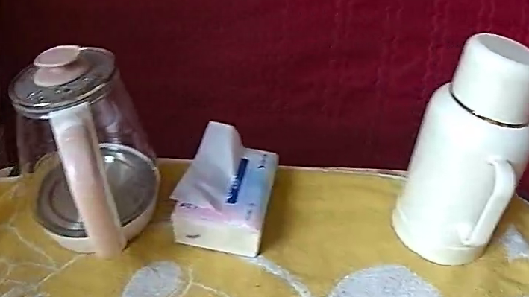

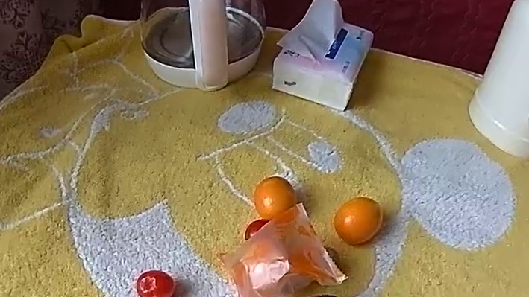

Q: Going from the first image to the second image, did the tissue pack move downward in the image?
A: No.
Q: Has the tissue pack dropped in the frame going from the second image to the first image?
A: Yes.
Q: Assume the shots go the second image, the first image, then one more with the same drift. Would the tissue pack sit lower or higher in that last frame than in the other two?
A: Lower.
